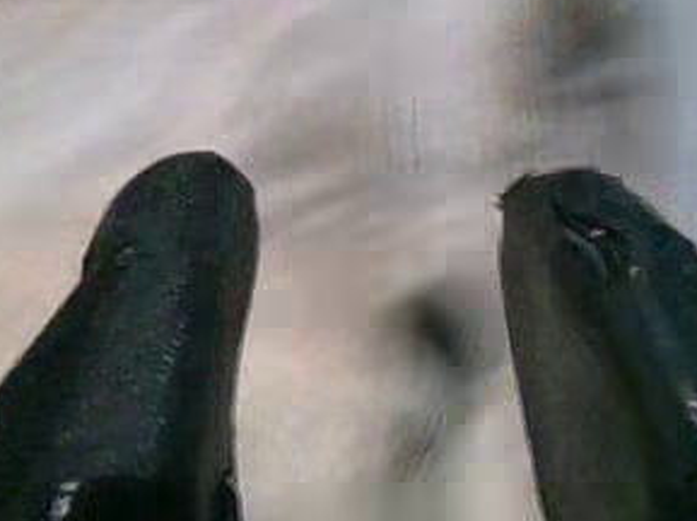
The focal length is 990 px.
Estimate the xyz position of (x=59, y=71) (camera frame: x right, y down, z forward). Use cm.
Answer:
(-7.8, -5.1, 25.8)

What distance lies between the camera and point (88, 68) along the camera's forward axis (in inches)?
10.11

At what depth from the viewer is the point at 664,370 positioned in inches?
2.66

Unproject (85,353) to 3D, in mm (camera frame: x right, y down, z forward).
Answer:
(-18, 6, 66)

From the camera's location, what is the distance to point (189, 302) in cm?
7.1

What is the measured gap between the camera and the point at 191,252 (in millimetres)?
77

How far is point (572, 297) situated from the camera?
79 millimetres

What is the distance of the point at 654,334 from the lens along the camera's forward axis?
70 millimetres

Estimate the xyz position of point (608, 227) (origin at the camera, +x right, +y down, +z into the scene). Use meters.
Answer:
(0.021, -0.003, 0.081)

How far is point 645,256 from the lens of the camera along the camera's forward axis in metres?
0.08

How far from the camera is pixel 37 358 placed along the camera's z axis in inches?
2.66

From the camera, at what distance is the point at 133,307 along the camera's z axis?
0.230 feet
